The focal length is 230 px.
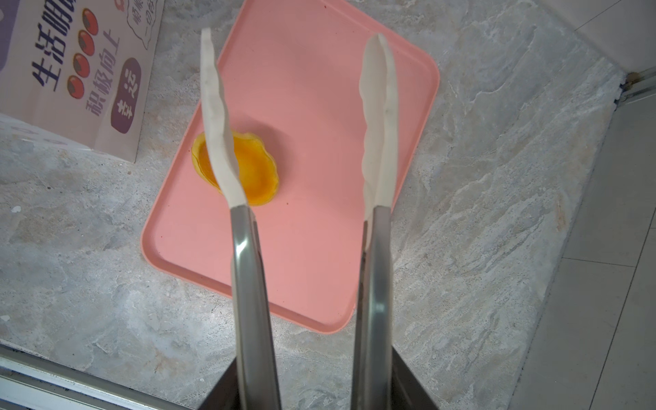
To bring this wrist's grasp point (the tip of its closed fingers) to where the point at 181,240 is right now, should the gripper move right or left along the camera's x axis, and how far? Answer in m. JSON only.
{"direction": "left", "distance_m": 0.160}

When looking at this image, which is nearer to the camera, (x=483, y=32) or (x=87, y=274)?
(x=87, y=274)

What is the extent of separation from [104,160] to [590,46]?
2.389ft

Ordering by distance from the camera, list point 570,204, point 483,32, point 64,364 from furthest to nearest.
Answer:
point 570,204 > point 483,32 > point 64,364

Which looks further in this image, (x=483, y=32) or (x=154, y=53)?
(x=483, y=32)

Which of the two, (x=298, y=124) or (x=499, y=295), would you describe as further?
(x=499, y=295)

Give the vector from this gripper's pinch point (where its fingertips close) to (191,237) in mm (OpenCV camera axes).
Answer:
(-148, -33, 183)

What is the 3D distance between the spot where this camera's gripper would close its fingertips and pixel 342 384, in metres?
0.270

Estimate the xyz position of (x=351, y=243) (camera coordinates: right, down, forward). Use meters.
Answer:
(0.047, 0.028, 0.309)

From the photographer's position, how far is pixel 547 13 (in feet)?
1.198

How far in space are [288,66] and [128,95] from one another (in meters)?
0.180

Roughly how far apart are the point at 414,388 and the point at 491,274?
14.69 inches

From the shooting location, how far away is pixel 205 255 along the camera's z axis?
280 millimetres

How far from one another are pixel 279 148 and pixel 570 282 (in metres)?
0.538

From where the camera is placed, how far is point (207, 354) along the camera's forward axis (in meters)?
0.284

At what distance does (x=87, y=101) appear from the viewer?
0.200m

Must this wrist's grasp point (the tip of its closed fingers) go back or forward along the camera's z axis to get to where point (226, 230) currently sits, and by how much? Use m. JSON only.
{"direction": "forward", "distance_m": 0.189}

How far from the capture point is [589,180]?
0.383 meters

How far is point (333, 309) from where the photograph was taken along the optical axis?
306mm

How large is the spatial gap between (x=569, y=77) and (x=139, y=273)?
682 millimetres

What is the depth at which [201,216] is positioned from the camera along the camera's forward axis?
0.917 ft

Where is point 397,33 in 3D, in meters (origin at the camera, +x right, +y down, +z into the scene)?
(0.114, -0.247, 0.324)

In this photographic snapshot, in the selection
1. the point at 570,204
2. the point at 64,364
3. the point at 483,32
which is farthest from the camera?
the point at 570,204

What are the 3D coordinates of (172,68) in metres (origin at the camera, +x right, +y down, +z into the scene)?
(-0.172, -0.173, 0.277)

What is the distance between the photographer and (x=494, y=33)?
13.80 inches

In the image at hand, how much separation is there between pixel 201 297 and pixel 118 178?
163 mm

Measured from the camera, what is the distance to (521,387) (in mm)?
405
